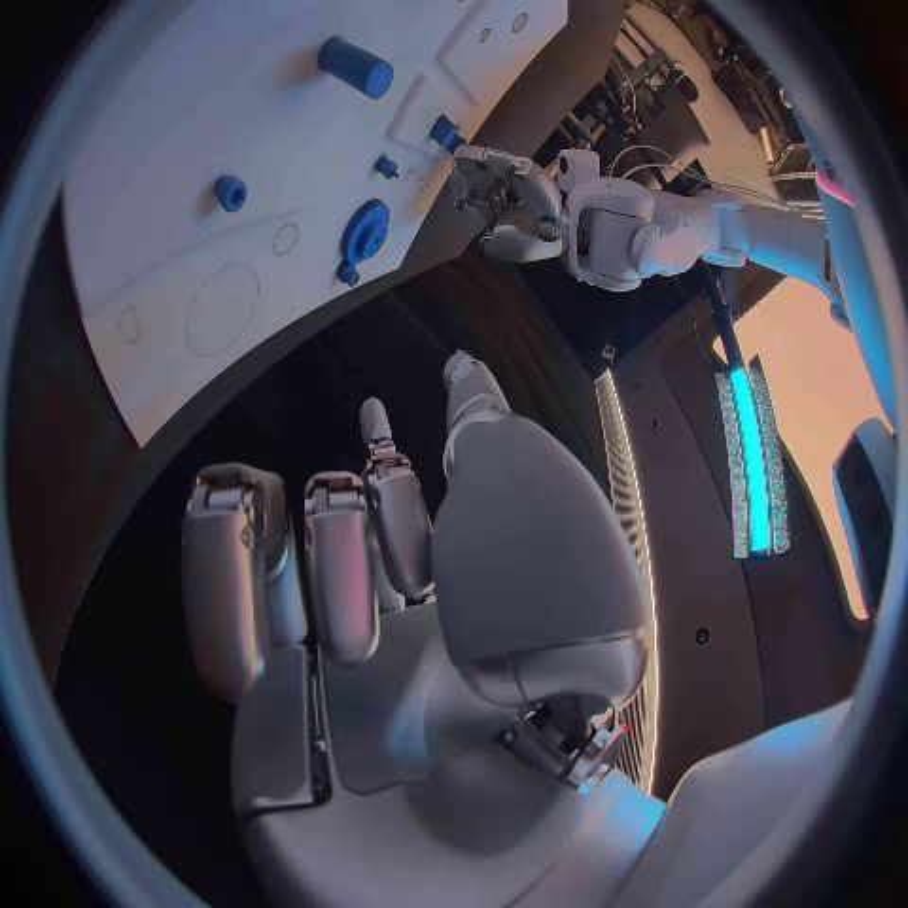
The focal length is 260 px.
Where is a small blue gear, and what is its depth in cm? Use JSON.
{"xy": [367, 231], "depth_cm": 20.4}
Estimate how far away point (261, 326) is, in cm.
18.1
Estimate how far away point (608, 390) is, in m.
2.415
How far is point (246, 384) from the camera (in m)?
0.225
